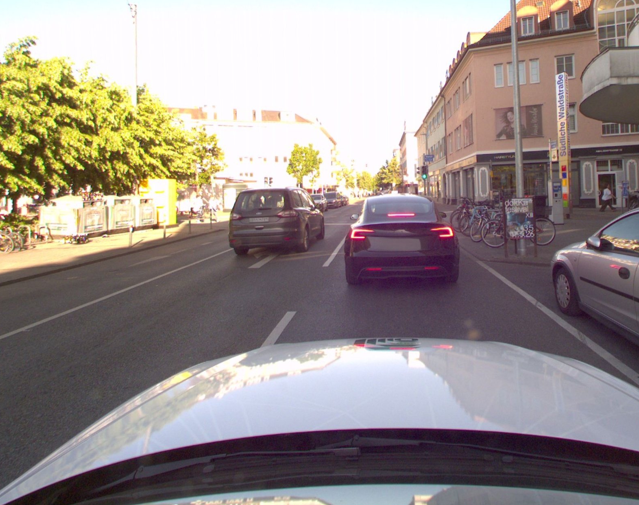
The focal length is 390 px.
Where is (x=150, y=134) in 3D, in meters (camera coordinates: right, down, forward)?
(-8.00, -5.75, 19.99)

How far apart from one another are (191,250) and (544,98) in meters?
22.8

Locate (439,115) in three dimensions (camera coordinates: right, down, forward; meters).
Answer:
(13.22, -14.63, 40.05)

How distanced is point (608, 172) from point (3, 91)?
2894 cm

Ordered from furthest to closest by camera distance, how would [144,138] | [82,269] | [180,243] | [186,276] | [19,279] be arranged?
[144,138] > [180,243] > [82,269] > [19,279] > [186,276]

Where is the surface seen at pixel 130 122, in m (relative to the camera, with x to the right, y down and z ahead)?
(-8.60, -6.04, 19.19)

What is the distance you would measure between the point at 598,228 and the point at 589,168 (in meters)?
23.3

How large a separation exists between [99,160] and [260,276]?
13565mm

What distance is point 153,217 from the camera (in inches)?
785

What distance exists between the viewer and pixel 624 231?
3.32 meters

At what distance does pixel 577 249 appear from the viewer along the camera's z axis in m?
4.09

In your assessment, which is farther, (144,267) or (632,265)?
(144,267)

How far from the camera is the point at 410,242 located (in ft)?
18.8

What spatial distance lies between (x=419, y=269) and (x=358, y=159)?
195 feet

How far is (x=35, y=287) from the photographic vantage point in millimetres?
8694

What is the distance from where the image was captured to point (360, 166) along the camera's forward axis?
6306 cm

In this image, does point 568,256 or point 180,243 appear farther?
point 180,243

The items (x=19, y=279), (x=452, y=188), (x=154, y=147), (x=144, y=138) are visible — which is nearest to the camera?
(x=19, y=279)

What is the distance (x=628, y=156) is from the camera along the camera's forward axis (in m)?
20.7

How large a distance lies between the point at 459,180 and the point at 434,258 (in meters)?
30.0

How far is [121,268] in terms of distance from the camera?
1028cm

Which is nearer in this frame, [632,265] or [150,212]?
[632,265]

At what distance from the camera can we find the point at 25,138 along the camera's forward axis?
14.2 meters
